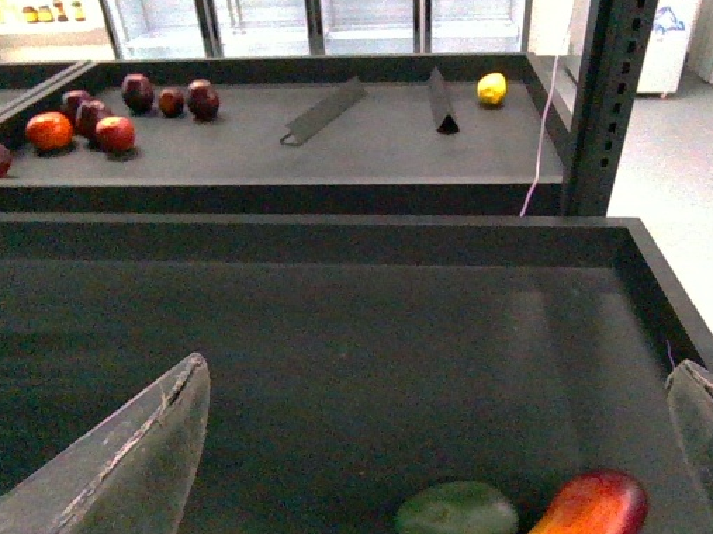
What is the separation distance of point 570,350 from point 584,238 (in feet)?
0.610

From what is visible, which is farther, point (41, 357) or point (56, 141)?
point (56, 141)

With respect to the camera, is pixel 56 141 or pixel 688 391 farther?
pixel 56 141

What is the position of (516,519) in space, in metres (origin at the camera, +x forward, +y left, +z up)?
(0.446, -0.129, -0.203)

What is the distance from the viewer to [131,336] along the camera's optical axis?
0.719 metres

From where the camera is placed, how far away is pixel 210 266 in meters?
0.835

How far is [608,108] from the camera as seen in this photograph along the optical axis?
0.677m

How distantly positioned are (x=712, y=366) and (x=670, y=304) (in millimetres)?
102

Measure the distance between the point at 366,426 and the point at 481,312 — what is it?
9.08 inches

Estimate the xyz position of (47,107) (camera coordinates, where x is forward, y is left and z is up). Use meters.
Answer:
(1.344, 0.725, 0.376)

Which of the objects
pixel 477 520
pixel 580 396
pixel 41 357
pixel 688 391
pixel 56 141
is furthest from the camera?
pixel 56 141

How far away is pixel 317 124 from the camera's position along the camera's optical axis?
1.247 meters

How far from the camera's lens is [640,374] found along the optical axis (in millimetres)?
615

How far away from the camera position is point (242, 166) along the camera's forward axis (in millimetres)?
1109

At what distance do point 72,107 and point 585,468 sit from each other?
1.297m

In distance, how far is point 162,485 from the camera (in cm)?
8.5

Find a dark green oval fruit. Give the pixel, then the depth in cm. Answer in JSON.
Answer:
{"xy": [459, 520], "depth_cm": 44.1}

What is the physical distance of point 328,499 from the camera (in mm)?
515
